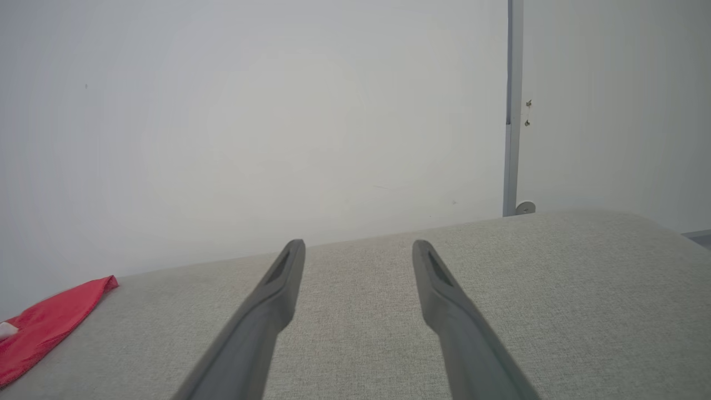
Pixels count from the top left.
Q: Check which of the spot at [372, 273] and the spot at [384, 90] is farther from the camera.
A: spot at [384, 90]
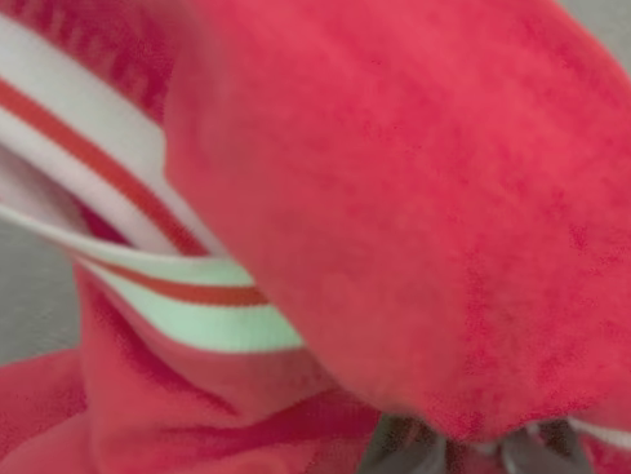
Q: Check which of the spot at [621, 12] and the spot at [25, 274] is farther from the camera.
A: spot at [621, 12]
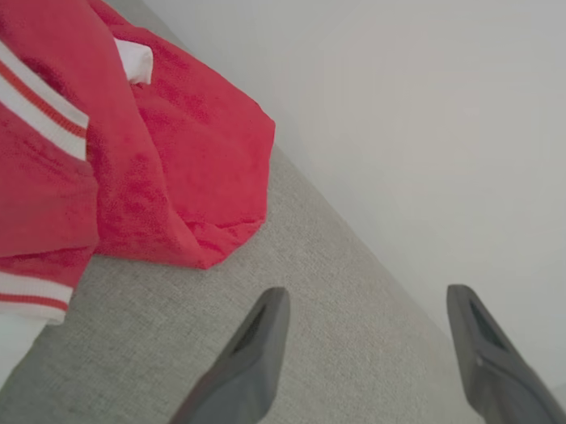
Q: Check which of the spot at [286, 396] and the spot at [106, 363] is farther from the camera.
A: spot at [286, 396]
